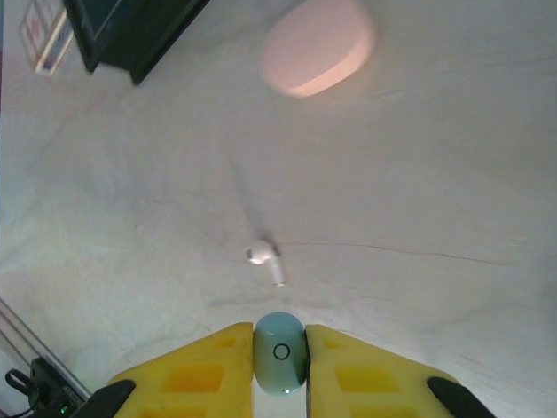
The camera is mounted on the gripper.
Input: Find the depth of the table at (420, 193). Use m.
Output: around 0.175 meters
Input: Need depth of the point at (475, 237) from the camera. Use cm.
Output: around 16.3 centimeters
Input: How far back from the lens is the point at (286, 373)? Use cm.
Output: around 8.5 centimeters
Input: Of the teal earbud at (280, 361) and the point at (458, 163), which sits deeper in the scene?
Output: the point at (458, 163)
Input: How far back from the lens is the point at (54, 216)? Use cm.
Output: around 39.1 centimeters
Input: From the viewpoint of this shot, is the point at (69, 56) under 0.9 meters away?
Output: yes
